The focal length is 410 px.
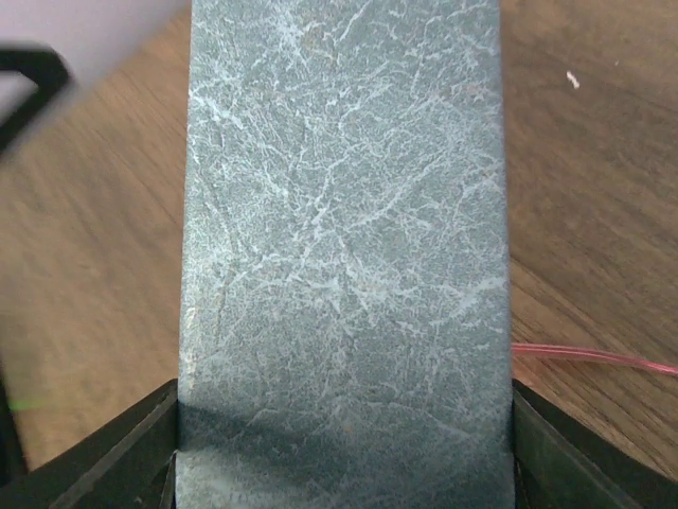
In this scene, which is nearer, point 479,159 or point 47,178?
point 479,159

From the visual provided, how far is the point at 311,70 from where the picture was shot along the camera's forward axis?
0.277 feet

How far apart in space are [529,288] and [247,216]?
0.205m

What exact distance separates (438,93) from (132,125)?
40.1 cm

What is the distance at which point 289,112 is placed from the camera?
0.084m

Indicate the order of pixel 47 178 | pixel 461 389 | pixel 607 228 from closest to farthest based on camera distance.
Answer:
pixel 461 389
pixel 607 228
pixel 47 178

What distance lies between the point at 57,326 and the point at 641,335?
1.331 feet

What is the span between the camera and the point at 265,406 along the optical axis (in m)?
0.079

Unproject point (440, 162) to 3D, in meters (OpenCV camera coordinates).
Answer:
(0.020, -0.018, 0.081)

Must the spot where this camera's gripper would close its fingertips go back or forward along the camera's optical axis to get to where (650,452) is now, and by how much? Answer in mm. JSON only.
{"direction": "forward", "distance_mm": 100}

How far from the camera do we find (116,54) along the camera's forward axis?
496 mm

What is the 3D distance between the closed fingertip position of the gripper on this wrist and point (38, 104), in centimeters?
17.0

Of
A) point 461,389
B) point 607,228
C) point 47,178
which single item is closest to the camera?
point 461,389

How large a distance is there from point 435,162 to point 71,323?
349 millimetres

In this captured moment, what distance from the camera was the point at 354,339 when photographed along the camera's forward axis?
79 millimetres

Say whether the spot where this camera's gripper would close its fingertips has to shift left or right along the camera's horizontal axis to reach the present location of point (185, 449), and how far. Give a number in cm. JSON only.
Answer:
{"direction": "left", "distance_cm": 3.1}

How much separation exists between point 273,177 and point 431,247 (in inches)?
1.34

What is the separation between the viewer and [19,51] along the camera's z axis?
0.161 m

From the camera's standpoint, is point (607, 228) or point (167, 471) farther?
point (607, 228)

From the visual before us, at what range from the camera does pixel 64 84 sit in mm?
169

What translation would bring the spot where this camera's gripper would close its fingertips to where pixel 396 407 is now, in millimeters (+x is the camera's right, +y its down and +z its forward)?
(10, -6, -17)

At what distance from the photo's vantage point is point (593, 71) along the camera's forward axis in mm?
280

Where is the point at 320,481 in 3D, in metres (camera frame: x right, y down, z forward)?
(-0.003, 0.043, 0.078)

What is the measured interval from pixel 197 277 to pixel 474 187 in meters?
0.057

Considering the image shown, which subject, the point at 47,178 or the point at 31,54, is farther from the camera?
the point at 47,178

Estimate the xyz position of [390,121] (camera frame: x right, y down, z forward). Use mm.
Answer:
(11, -27, 83)

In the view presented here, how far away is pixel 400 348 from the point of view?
0.079m
